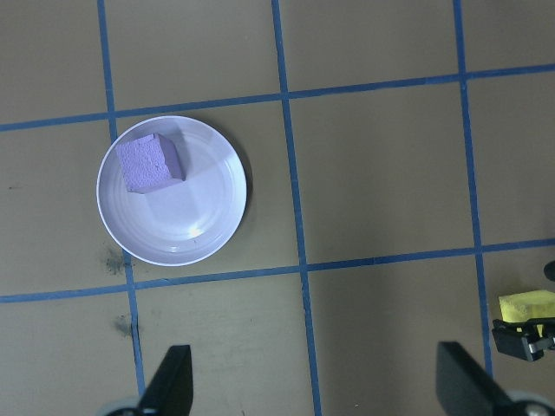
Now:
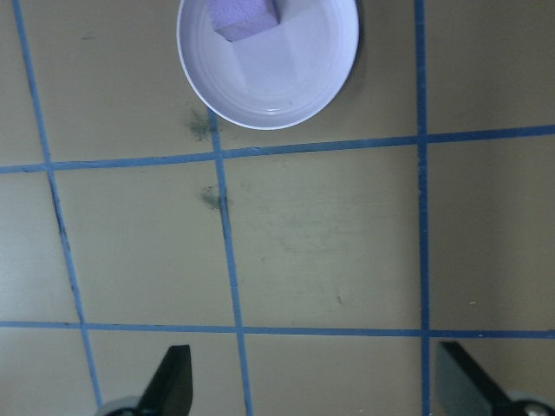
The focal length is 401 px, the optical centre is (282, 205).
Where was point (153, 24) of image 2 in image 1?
[76, 177]
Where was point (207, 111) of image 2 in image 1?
[121, 250]
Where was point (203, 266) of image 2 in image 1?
[114, 392]
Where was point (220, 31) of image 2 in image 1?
[133, 191]
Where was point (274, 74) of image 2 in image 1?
[181, 219]
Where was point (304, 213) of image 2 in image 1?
[209, 335]
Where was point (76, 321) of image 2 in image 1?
out of view
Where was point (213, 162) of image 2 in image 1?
[126, 293]
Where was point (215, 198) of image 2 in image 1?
[127, 325]
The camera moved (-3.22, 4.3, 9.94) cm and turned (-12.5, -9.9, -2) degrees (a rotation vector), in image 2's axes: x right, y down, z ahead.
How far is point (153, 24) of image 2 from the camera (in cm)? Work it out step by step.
Same point in image 1: (76, 177)
Lens distortion: small
With the camera's turn undone = (76, 177) rotated by (12.5, 9.9, 2) degrees = (154, 85)
Parallax in y = 85 − 24 = 61 px
Pixels from centre = 85 − 205 = -120 px
Depth = (focal length × move down − pixels from centre × move ahead) ÷ parallax = (401 × 4.3 − (-120) × 9.94) ÷ 61 = (1724.3 − (-1192.8)) ÷ 61 = 2917.1 ÷ 61 = 47.8 cm
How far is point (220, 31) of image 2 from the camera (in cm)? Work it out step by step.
Same point in image 1: (133, 191)
Lens distortion: small
With the camera's turn undone = (133, 191) rotated by (12.5, 9.9, 2) degrees = (207, 100)
Parallax in y = 100 − 31 = 69 px
Pixels from centre = 100 − 205 = -105 px
Depth = (focal length × move down − pixels from centre × move ahead) ÷ parallax = (401 × 4.3 − (-105) × 9.94) ÷ 69 = (1724.3 − (-1043.7)) ÷ 69 = 2768 ÷ 69 = 40.1 cm
